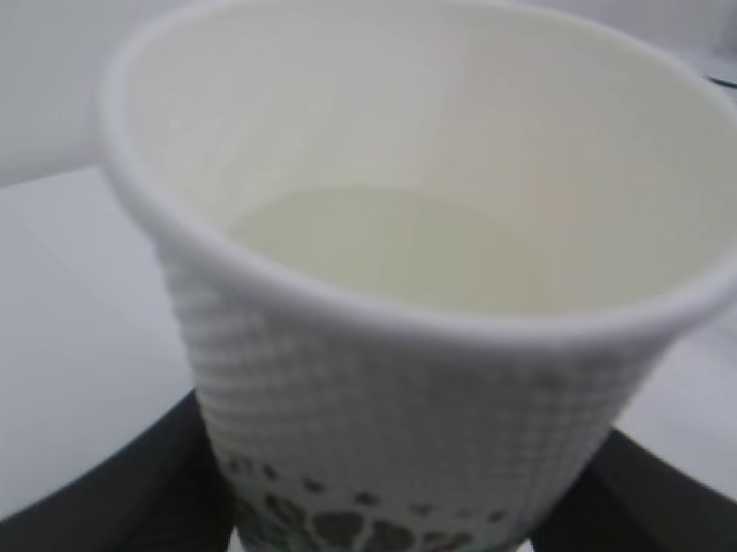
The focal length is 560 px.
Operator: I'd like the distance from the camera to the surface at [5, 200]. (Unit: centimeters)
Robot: 29.5 cm
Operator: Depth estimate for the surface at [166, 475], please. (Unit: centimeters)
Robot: 7.3 cm
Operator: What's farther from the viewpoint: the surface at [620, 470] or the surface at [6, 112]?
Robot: The surface at [6, 112]
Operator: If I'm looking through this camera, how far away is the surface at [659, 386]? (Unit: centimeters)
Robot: 29.7 cm
